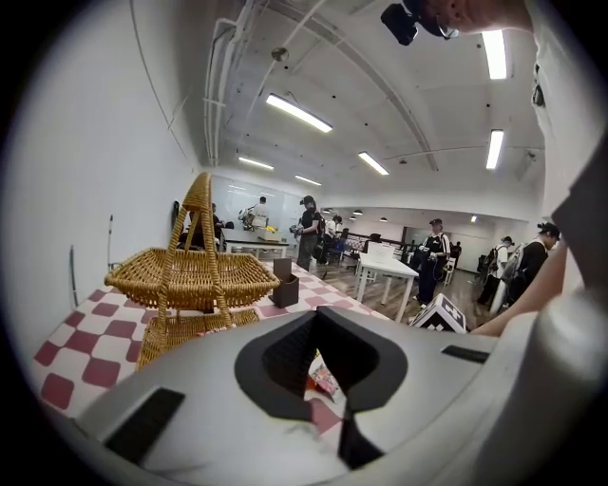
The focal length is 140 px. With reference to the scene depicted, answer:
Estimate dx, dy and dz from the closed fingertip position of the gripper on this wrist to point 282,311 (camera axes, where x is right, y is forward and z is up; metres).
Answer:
(-0.112, 0.327, -0.188)

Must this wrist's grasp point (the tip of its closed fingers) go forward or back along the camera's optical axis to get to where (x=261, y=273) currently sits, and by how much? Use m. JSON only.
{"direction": "forward", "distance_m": 0.096}

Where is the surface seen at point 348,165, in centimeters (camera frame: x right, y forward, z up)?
(120.1, 470.1, 260.6)

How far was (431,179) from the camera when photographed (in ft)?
11.055

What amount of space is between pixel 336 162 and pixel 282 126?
2247 mm

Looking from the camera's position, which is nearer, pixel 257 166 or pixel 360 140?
pixel 360 140

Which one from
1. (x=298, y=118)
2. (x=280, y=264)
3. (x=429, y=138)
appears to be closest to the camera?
(x=280, y=264)

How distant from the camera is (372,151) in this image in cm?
357.1

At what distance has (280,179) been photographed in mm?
5134

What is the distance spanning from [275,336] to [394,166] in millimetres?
5229

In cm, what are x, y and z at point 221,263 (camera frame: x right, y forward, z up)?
(-18.0, 24.9, -4.8)

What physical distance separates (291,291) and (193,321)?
1.028 feet

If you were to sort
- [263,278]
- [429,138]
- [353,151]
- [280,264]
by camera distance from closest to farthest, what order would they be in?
[263,278], [280,264], [429,138], [353,151]

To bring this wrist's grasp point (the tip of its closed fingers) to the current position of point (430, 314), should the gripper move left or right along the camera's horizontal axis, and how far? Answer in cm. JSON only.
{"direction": "right", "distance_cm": 16.0}

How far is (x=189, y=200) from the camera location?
109 mm

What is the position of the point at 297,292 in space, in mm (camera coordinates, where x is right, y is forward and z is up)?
(-61, 514, -203)

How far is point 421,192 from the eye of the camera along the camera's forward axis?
3.605 meters

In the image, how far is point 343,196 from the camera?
5334 millimetres

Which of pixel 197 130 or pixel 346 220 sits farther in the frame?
pixel 346 220

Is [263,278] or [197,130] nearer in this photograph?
[263,278]

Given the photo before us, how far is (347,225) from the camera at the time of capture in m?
5.409

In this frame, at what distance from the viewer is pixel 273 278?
0.602 ft

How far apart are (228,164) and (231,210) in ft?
5.381

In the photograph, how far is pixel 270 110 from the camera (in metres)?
2.584

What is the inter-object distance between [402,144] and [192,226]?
4322mm

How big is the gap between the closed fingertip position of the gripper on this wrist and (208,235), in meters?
0.125

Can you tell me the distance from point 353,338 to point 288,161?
5.818 metres
